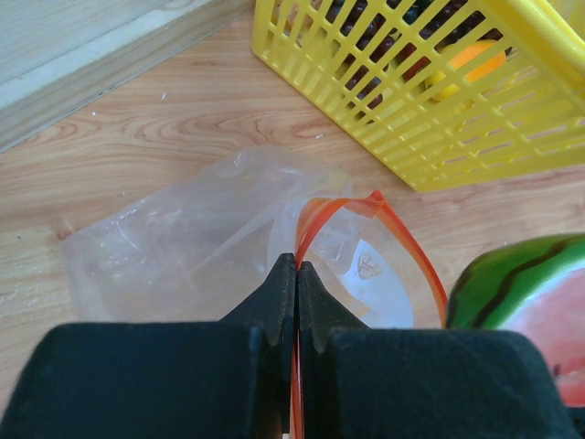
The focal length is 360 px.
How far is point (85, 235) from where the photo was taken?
11.85 inches

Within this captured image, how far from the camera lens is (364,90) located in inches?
14.02

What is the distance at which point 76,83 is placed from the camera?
286 mm

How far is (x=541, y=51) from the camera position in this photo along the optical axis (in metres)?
0.191

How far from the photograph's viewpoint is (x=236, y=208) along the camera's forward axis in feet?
1.149

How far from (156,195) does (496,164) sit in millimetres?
302

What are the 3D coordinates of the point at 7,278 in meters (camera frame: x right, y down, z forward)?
(-0.228, 0.044, 0.277)

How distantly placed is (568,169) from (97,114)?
0.633 meters

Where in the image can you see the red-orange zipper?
[412, 242]

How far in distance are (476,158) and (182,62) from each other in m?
0.296

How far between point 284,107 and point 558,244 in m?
0.308

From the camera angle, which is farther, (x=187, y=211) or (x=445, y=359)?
(x=187, y=211)

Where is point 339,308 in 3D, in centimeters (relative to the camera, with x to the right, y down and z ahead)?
(1.1, 2.2, 9.2)

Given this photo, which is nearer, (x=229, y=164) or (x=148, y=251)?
(x=148, y=251)

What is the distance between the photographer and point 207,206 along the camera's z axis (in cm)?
34.1

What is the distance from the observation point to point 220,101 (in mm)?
364

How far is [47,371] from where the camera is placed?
31 millimetres

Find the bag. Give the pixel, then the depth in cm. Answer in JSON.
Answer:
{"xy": [193, 241], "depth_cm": 33.1}

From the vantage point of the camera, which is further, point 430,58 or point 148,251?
point 148,251
